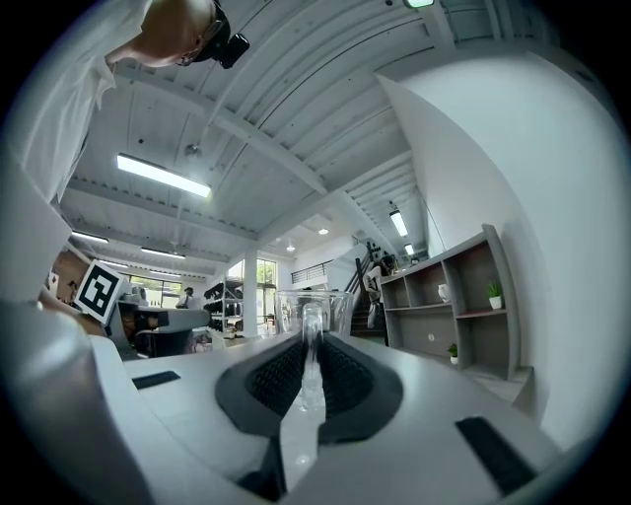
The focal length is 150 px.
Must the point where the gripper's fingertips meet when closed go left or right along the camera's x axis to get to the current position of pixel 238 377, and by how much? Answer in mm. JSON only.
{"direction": "left", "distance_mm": 31}

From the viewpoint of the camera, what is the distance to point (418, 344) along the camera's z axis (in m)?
0.842

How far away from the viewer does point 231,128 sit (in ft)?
3.393

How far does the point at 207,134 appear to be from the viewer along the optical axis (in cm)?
114.7

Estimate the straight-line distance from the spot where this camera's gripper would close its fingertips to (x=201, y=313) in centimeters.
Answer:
18.8

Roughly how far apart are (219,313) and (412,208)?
506.8 cm

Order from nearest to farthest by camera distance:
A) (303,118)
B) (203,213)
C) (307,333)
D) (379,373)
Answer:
(379,373)
(307,333)
(303,118)
(203,213)

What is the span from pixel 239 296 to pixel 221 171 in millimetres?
2649

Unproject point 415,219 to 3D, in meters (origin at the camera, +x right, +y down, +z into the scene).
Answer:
(2.520, -0.882, 3.272)

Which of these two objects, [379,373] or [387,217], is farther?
[387,217]

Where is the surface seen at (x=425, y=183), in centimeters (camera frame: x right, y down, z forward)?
(145.0, -93.1, 158.5)

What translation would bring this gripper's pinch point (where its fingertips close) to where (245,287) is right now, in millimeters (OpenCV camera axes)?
(-1575, 701, 3058)

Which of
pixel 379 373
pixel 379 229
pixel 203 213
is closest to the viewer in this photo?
pixel 379 373

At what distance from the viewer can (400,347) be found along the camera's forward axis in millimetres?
991

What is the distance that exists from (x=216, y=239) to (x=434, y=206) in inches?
171.65

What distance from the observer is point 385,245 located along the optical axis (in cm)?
421.7

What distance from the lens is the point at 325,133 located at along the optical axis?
1418mm

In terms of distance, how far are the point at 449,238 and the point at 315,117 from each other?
6.661ft

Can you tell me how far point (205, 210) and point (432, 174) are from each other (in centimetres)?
334.4

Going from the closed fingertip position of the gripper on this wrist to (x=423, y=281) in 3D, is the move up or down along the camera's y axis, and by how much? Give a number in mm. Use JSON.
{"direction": "down", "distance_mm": 123}

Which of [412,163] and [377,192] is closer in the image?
[412,163]

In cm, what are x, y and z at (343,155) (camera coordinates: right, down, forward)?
(36.8, -129.3, 170.7)

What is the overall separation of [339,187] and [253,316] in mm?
3077

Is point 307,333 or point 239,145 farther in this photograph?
point 239,145

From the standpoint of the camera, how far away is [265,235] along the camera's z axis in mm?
3062

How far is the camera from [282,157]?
146.9 cm

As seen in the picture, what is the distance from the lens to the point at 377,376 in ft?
0.197
